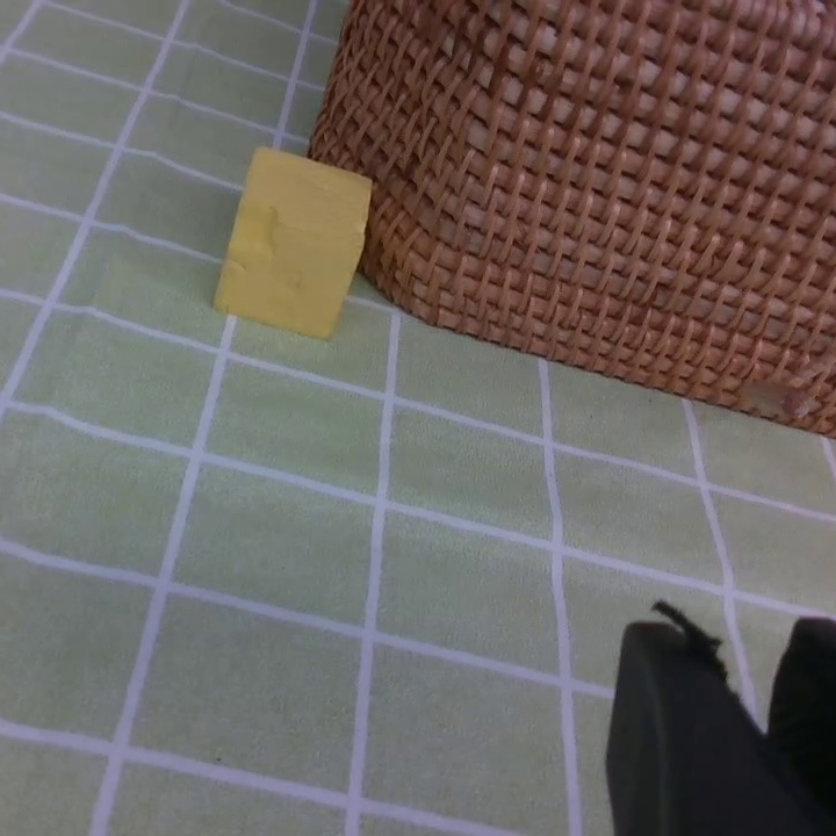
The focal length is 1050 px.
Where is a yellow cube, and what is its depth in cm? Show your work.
Pixel: (292, 243)
Edge pixels: (274, 325), (318, 162)
Size in the image = sqrt((318 - 274)^2 + (325 - 162)^2) = 169 px
Physical size: about 4.5 cm
Distance = focal length * physical size / size in the image = 1050 * 4.5 / 169 = 28.0 cm
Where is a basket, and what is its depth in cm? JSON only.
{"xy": [683, 197], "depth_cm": 27.2}
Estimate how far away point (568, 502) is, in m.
0.275
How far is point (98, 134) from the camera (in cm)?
32.8
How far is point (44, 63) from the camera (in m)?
0.346
